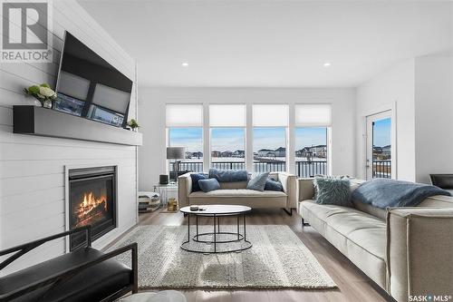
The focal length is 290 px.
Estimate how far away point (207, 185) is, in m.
5.22
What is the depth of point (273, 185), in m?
5.36
